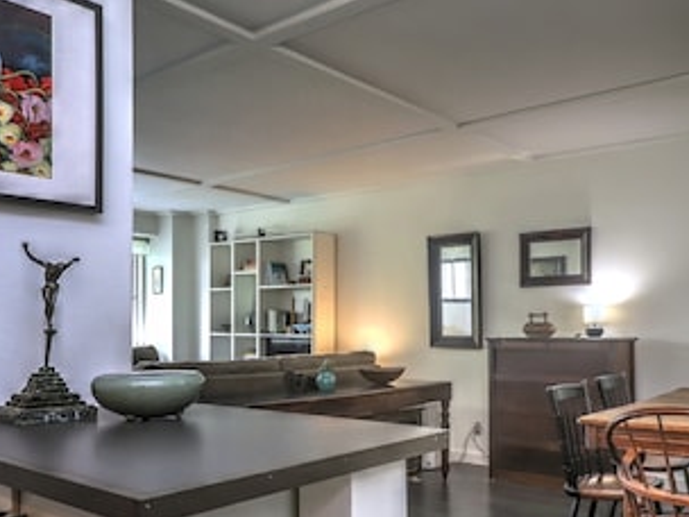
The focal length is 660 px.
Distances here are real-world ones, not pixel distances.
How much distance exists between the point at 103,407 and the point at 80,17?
3.30ft

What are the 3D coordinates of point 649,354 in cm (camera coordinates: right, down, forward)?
(217, 68, 438)

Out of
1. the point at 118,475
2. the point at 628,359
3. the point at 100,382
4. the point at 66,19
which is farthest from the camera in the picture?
the point at 628,359

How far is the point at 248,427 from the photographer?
1523 mm

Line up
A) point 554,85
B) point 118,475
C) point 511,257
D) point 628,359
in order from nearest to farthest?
point 118,475, point 554,85, point 628,359, point 511,257

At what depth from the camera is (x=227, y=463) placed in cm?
111

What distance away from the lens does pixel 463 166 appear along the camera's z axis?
5.49m

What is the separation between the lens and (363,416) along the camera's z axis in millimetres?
4421

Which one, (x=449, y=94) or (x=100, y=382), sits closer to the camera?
(x=100, y=382)

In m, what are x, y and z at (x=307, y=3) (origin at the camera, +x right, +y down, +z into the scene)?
(-0.12, -0.99, 2.84)

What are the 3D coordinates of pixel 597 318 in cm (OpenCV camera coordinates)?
(187, 44, 463)

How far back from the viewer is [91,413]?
1711 millimetres

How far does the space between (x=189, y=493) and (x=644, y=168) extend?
4438 mm

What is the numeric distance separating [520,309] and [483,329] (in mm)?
384

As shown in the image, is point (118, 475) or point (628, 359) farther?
point (628, 359)

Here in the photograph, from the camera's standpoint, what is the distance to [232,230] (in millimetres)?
7925

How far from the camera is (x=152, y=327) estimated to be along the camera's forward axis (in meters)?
8.36

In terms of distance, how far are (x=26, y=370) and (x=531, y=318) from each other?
13.1 feet

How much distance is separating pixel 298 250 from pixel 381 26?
4.30 metres

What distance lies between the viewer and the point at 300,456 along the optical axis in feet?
3.75

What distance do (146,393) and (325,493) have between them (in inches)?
22.0

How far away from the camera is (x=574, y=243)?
193 inches

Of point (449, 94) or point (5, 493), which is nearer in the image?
point (5, 493)
